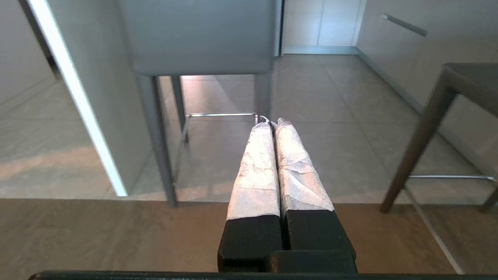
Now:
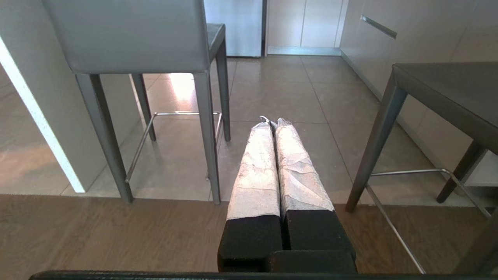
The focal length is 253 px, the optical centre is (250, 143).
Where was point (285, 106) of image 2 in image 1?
[311, 106]
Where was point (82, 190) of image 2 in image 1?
[124, 194]
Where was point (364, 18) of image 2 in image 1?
[386, 16]
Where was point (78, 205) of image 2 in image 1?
[123, 209]
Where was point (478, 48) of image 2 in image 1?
out of view
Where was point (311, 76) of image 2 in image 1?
[331, 75]
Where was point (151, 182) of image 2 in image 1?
[192, 185]
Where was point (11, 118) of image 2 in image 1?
[39, 122]
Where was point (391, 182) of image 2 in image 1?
[431, 181]
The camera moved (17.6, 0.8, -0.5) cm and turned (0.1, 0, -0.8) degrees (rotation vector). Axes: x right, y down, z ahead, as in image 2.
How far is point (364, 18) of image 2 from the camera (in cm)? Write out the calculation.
Match in image 1: (386, 16)
Lens distortion: small
Corrected for the turn = (386, 16) rotated by (-0.1, 0, 0.8) degrees = (388, 18)
Disparity in x = 388 − 364 = 24 px
Pixels from centre = 388 − 250 = 138 px
Depth = (focal length × move right − pixels from centre × move ahead) ÷ disparity = (253 × 17.6 − 138 × (-0.5)) ÷ 24 = (4452.8 − (-69)) ÷ 24 = 4521.8 ÷ 24 = 188.4 cm
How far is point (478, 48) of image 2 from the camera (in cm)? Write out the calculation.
Match in image 1: out of view, so can't triangulate
Depth by eye ≈ 88.2 cm
